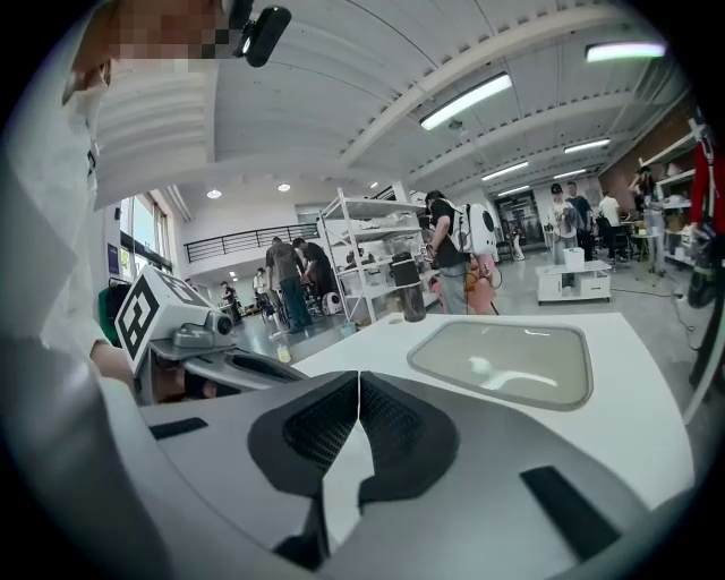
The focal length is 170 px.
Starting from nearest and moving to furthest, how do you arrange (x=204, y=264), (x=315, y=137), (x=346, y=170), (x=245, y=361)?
(x=245, y=361) → (x=315, y=137) → (x=346, y=170) → (x=204, y=264)

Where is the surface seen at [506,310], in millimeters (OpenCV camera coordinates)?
(1978, 328, 1915)

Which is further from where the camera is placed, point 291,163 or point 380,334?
point 291,163

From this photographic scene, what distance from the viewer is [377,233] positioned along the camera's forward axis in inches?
92.16

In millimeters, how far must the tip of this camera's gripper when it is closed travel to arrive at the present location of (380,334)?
498

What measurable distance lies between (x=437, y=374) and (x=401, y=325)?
31.8cm

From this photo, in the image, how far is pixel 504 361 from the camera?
25.8 cm

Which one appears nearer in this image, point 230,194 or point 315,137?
point 315,137

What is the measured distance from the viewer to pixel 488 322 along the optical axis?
42.0 centimetres

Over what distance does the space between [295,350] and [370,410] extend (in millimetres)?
2168

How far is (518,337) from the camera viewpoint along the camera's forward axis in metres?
0.306

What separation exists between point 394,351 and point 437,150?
154.61 inches

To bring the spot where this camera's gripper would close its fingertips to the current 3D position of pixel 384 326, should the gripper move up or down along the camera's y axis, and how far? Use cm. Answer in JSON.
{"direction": "down", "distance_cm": 10.2}

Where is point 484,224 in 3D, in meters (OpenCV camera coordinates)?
(0.944, -0.481, 1.115)

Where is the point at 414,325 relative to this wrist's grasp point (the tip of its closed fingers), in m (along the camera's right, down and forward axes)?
(0.189, 0.083, 0.470)

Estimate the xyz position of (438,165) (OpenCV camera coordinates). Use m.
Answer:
(1.661, -2.618, 3.060)

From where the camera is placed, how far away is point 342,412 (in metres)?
0.087

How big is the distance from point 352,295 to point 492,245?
177.3 cm

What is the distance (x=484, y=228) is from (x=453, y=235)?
25.4 centimetres

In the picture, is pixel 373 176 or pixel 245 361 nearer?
pixel 245 361

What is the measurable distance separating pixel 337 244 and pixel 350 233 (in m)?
0.483

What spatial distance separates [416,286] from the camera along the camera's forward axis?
590 mm

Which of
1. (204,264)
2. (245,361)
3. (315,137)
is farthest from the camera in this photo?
(204,264)

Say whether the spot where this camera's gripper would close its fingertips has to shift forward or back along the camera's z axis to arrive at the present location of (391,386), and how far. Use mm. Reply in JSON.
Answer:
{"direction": "back", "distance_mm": 21}

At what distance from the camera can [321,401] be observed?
0.074 metres

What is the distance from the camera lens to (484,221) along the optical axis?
1.116m

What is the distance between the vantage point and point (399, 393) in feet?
0.259
